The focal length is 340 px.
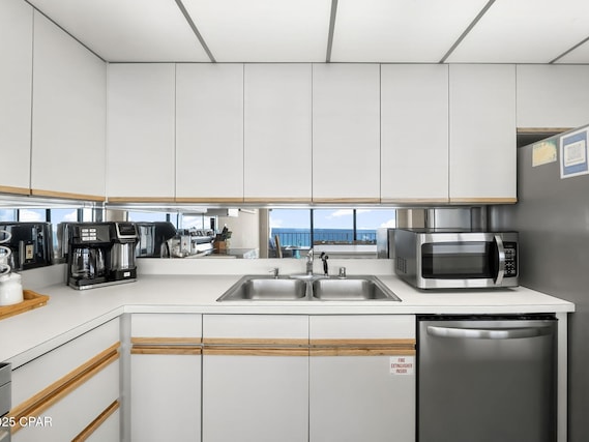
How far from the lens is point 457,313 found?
1602mm

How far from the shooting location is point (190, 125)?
2111 millimetres

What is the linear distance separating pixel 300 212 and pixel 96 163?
129 centimetres

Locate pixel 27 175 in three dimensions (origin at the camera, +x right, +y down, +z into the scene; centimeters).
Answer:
(-121, -21, 159)

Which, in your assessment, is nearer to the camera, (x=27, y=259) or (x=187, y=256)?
(x=27, y=259)

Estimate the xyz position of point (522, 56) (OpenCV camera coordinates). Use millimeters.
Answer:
(1352, -976, 1946)

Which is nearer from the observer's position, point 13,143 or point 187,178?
point 13,143

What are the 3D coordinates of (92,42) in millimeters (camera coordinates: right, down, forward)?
(-1133, -1002, 1949)

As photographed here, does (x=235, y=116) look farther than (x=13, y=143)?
Yes

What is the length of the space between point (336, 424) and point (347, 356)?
328mm

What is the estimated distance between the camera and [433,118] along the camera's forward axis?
204cm

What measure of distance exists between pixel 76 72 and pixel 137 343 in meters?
1.48

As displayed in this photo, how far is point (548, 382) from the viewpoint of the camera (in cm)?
159

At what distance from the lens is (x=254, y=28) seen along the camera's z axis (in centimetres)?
176

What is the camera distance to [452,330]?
1.59m

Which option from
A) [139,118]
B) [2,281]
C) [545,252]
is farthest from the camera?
[139,118]

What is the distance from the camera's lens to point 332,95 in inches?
81.7

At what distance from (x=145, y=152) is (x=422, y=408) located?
210cm

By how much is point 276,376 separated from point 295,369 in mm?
96

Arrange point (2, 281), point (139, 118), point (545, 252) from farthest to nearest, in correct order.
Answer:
point (139, 118)
point (545, 252)
point (2, 281)

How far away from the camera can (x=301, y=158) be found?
2078 mm

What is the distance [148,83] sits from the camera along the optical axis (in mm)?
2136

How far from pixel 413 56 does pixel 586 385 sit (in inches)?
75.6
